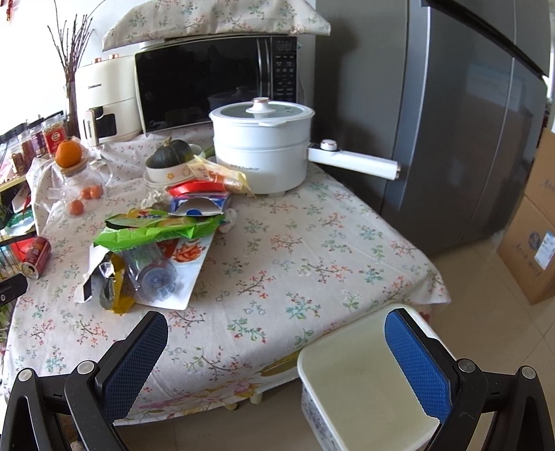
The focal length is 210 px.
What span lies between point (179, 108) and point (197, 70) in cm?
12.3

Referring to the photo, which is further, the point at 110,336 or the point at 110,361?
the point at 110,336

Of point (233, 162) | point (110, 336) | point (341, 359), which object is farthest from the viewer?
point (233, 162)

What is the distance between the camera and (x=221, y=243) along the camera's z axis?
1.445 ft

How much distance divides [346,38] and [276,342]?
80.6 cm

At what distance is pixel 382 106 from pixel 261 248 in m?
0.476

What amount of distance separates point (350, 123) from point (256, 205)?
41.0 cm

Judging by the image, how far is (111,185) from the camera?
0.608 m

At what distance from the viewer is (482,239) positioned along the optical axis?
2.789 ft

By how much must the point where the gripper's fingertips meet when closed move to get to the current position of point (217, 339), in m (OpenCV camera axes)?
(-0.080, 0.104, 0.158)

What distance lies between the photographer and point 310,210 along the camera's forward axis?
1.728 ft

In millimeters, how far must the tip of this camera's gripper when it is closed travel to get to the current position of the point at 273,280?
243

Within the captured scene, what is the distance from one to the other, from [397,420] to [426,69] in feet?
2.366

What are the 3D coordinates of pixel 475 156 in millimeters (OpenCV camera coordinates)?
(655, -250, 558)

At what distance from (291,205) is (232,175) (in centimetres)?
15.3

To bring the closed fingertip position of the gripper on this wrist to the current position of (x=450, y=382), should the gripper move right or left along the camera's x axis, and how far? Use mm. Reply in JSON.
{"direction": "right", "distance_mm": 55}

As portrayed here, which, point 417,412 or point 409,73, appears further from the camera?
point 409,73

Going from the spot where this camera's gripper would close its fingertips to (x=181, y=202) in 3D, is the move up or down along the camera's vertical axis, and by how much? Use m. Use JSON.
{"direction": "up", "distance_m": 0.092}

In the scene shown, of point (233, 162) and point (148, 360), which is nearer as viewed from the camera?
point (148, 360)

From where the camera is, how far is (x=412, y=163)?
49.1 centimetres

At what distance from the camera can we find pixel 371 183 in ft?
2.095

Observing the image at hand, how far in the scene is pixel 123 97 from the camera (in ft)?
1.823

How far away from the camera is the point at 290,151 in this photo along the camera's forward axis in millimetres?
484

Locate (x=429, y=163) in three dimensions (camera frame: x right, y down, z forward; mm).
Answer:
(396, -178, 510)

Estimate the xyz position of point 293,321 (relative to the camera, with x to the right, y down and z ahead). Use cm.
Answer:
(2.3, 12.0, 30.8)

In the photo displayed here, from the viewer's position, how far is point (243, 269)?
1.280ft

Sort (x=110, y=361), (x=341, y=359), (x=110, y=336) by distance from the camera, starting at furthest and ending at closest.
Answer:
(x=341, y=359), (x=110, y=336), (x=110, y=361)
